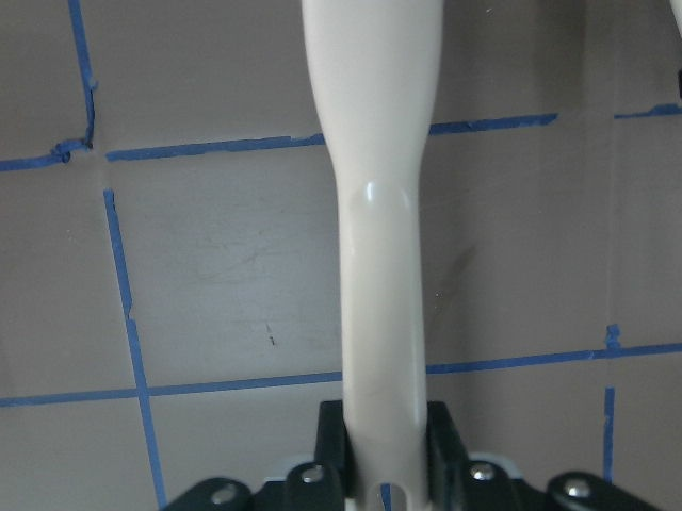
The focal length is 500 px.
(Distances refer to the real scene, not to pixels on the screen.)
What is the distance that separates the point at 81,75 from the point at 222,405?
33.3 centimetres

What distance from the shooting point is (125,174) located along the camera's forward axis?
45.5 cm

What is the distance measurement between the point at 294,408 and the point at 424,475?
38.4 cm

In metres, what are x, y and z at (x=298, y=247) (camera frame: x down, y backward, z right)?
(-0.009, -0.472, -0.048)

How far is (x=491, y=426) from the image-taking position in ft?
1.688

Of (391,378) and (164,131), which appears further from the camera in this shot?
(164,131)

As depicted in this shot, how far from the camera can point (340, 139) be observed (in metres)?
0.142

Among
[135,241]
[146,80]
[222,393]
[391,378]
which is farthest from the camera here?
[222,393]

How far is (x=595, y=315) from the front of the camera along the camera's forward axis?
49.0 cm

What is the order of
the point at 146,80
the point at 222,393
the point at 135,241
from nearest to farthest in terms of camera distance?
1. the point at 146,80
2. the point at 135,241
3. the point at 222,393

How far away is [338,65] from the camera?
139 millimetres

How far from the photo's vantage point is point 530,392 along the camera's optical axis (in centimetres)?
50.7

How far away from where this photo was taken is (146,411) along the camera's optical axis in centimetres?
50.4

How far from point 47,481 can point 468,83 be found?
1.903 feet

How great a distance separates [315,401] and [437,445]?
388mm

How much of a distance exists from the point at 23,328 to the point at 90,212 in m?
0.138

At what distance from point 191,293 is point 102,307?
8.8 cm

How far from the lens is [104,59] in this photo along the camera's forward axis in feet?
1.417

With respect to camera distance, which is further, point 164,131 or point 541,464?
point 541,464

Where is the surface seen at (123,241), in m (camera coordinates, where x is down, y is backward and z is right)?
(-0.015, -0.469, -0.213)

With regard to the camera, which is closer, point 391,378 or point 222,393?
point 391,378

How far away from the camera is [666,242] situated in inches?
18.81

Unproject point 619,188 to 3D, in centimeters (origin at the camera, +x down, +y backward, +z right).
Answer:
(-6.3, -46.3, 25.1)
